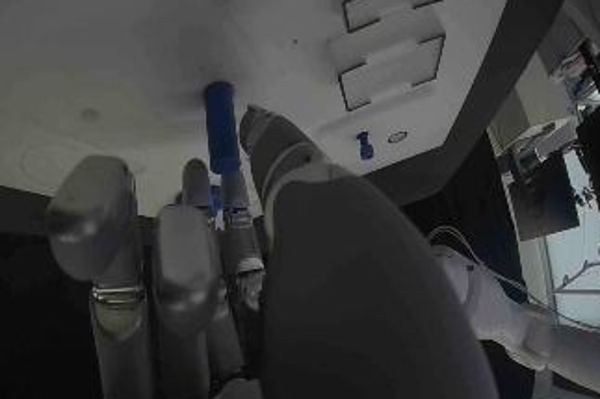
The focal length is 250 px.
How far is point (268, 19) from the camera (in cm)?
11.0
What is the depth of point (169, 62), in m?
0.10
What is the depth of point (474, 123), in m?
0.28
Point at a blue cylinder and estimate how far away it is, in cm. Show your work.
Location: (218, 99)
Opposite edges: (217, 82), (226, 172)
Apparent size = sqrt((226 - 217)^2 + (172 - 82)^2) = 90 px
Actual size: about 4.2 cm
Depth = focal length * actual size / apparent size = 250 * 4.2 / 90 = 11.7 cm
